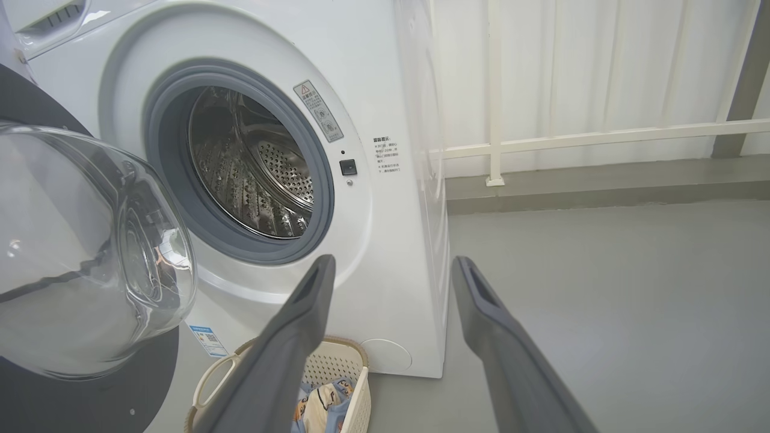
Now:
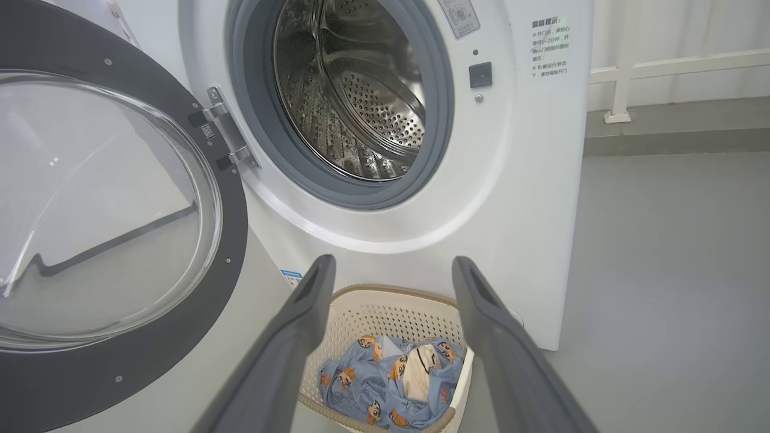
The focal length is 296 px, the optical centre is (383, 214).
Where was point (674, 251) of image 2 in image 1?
[532, 289]
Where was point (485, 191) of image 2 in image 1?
[362, 249]
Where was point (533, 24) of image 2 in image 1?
[374, 140]
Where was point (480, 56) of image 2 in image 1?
[346, 155]
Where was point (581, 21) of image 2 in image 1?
[402, 141]
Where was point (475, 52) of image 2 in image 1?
[342, 152]
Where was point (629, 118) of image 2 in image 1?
[503, 182]
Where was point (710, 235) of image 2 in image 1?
[558, 275]
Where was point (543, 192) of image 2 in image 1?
[400, 250]
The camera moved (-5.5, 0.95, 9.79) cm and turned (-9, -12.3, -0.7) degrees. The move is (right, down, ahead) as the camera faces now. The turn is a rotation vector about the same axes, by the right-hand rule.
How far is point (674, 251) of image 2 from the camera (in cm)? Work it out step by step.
Match in image 1: (532, 289)
Lens distortion: too large to triangulate
Depth ≈ 56.9 cm
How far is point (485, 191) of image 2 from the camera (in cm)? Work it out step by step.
Match in image 1: (362, 249)
Lens distortion: small
Corrected for the turn = (362, 249) rotated by (9, 12.3, 0.7) degrees = (426, 202)
Parallax in x = 426 - 485 = -59 px
Pixels from centre = 426 - 383 = 43 px
Depth = (focal length * move right - pixels from centre * move ahead) / parallax = (296 * (-5.5) - 43 * 9.79) / (-59) = (-1628 - 420.97) / (-59) = -2048.97 / (-59) = 34.7 cm
